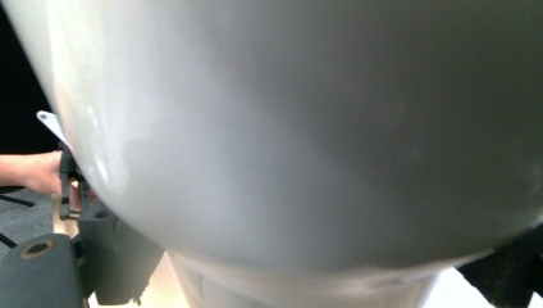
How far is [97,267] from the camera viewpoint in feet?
0.232

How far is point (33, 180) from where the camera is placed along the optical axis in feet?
1.227

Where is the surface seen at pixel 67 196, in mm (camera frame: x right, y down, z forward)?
(-246, 52, 333)

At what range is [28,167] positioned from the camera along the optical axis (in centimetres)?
37.6

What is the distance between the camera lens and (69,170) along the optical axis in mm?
345

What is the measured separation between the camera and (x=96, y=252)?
70 mm

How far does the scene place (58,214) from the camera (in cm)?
40.8

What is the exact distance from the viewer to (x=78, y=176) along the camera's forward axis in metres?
0.353

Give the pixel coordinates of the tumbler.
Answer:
(307, 128)

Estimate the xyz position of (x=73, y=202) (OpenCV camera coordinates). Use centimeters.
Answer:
(-23.9, 5.9, 33.4)

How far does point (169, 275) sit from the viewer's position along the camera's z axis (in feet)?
1.107
